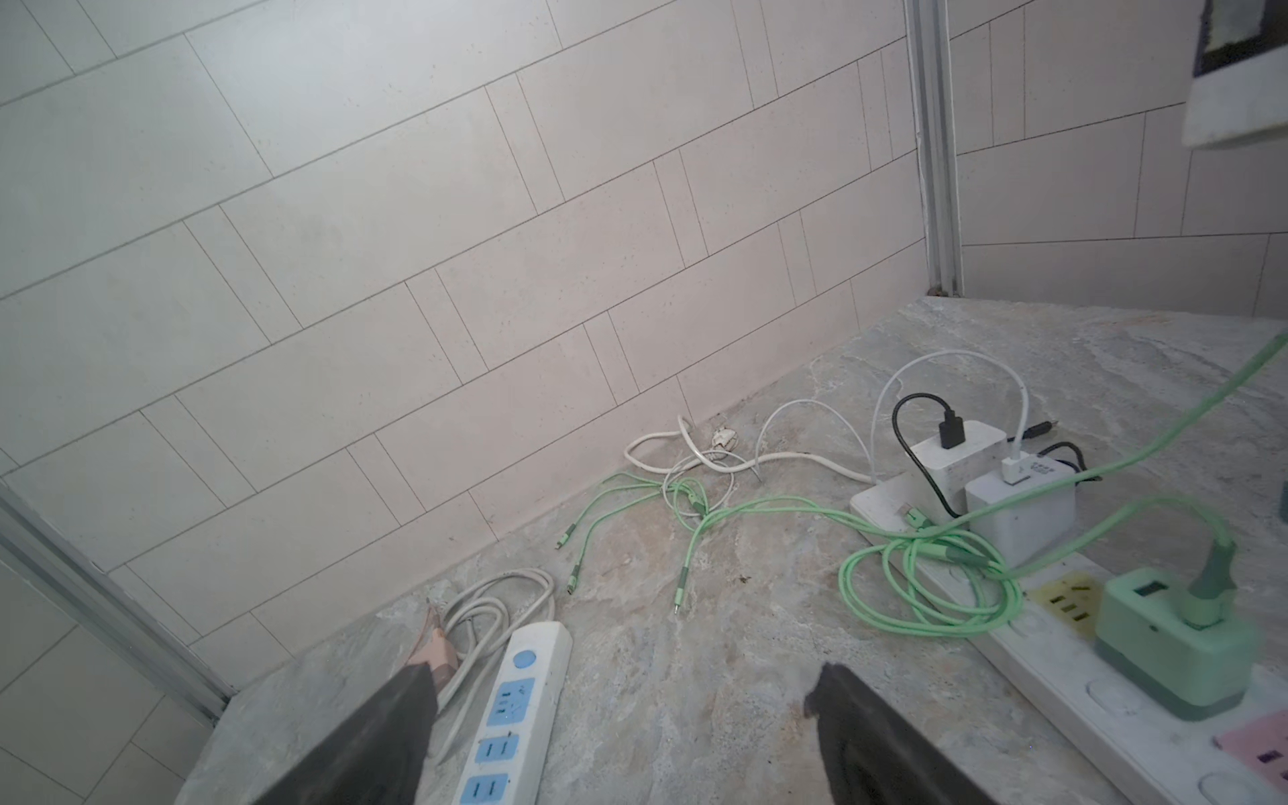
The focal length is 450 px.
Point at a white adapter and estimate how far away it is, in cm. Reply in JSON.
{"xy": [1022, 529], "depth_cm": 28.4}
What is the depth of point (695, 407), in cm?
66.4
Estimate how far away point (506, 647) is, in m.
0.431
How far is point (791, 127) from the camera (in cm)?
59.8
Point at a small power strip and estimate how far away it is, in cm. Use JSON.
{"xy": [512, 742], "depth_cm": 31.6}
